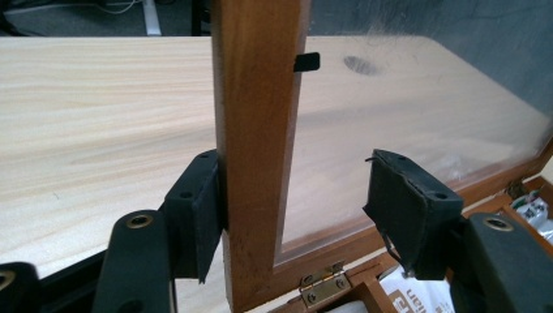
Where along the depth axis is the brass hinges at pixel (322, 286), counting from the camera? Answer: 12.8 centimeters
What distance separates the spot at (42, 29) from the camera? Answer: 131.0 centimeters
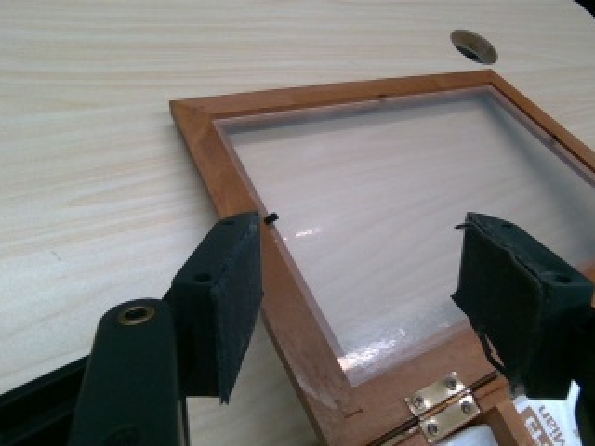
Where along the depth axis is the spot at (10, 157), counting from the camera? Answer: 20.5 centimeters
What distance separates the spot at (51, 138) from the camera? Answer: 21.5 centimeters
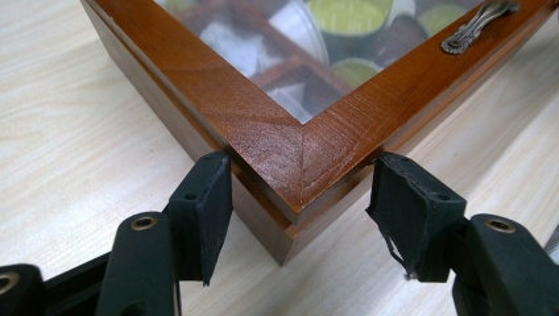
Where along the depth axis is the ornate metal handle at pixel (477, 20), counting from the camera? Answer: 13.2 centimeters
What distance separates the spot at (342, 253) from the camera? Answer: 14.3 centimeters
